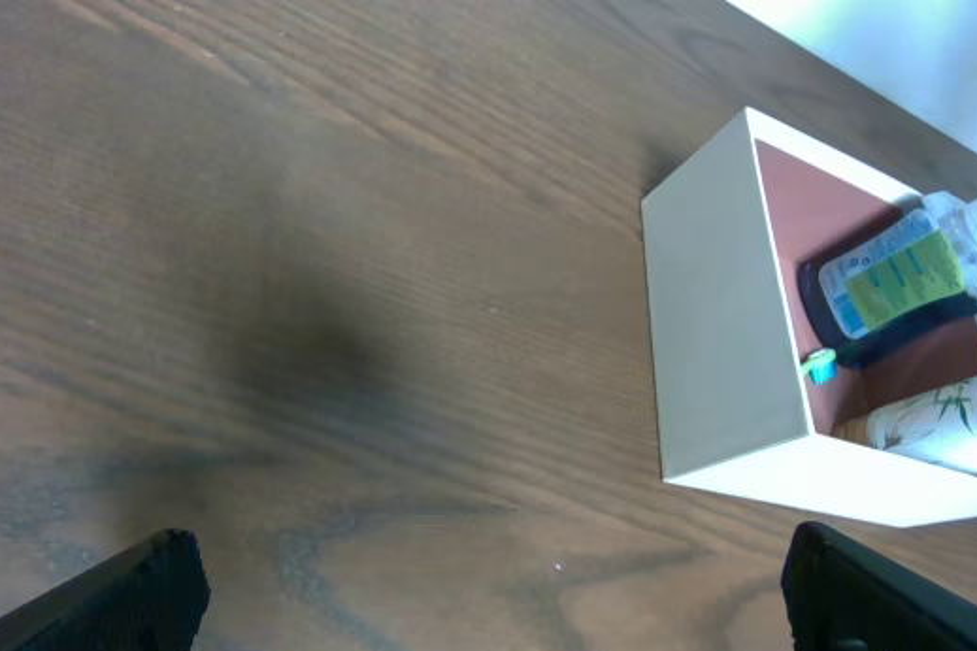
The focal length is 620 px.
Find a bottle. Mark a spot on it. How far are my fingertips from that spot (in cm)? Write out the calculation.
Where the fingertips would meet: at (473, 557), depth ≈ 9.5 cm
Bottle: at (921, 276), depth ≈ 35.9 cm
Forward = object depth - fingertip depth = 35.9 - 9.5 = 26.4 cm
Right of the fingertips ≈ 26.2 cm
Down from the fingertips ≈ -7.1 cm
Distance = sqrt(forward^2 + right^2 + down^2) = sqrt(26.4^2 + 26.2^2 + (-7.1)^2) = 37.9 cm
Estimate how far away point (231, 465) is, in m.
0.235
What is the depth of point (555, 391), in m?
0.315
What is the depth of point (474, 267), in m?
0.325
